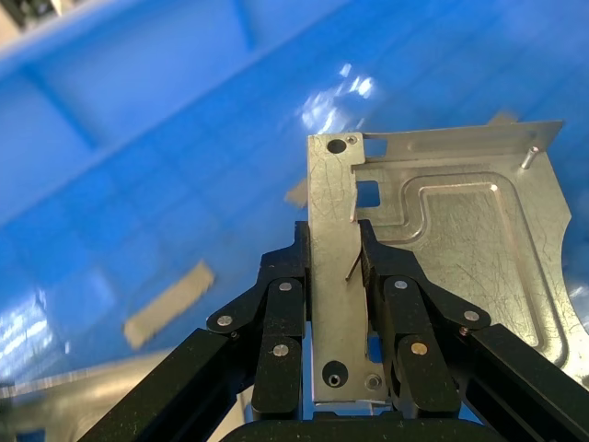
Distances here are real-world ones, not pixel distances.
Euclidean distance the spot at pixel (86, 402) to the spot at pixel (267, 61):
270 mm
Euclidean distance the spot at pixel (188, 282) to the spot at pixel (84, 394):
78 mm
Euclidean distance the spot at pixel (391, 126) to the spot at pixel (198, 322):
184 mm
farthest of the spot at pixel (391, 126) and the spot at pixel (188, 282):
the spot at pixel (391, 126)
closer: the spot at pixel (127, 324) or the spot at pixel (267, 61):
the spot at pixel (127, 324)
depth of the spot at pixel (86, 402):
208 mm
the spot at pixel (84, 394) distance from viewpoint:
209 mm
the spot at pixel (198, 322) camera range:
230 mm
